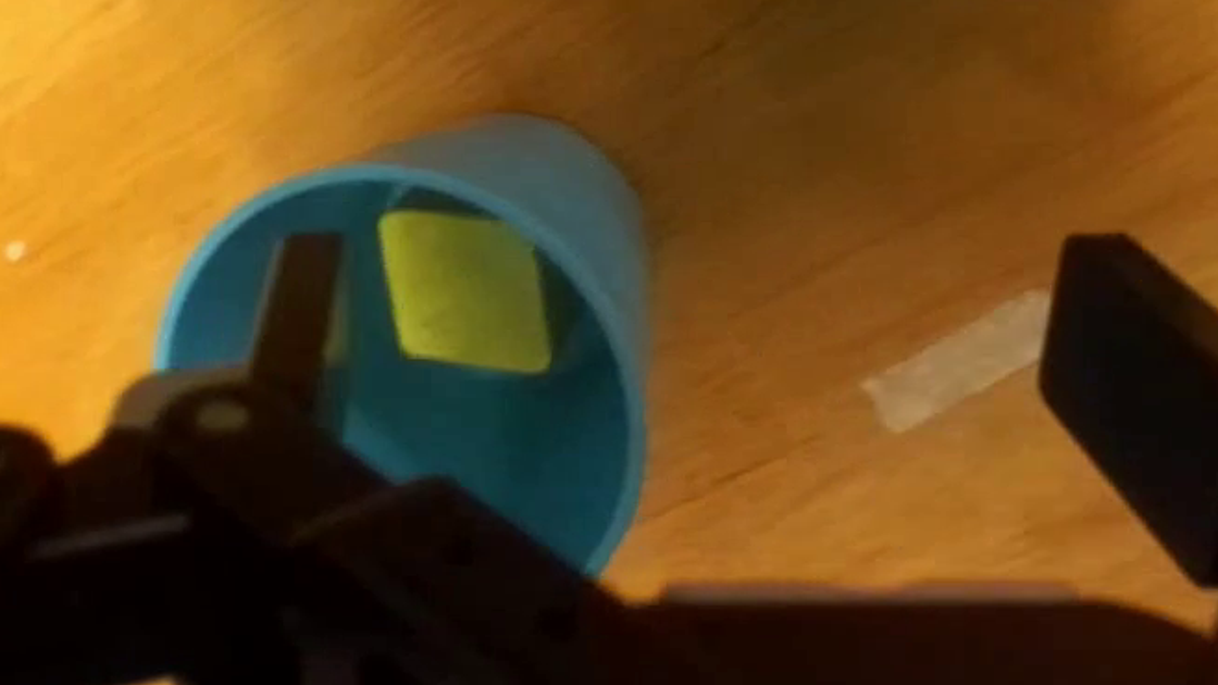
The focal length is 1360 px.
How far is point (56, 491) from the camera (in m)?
0.109
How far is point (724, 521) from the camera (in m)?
0.282
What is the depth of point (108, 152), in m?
0.296
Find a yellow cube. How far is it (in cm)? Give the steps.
Pixel: (469, 289)
Opposite edges: (387, 291), (546, 291)
Apparent size = 546 - 387 = 159 px
True size ≈ 3.1 cm
Depth = focal length × true size / apparent size = 1360 × 3.1 / 159 = 26.5 cm
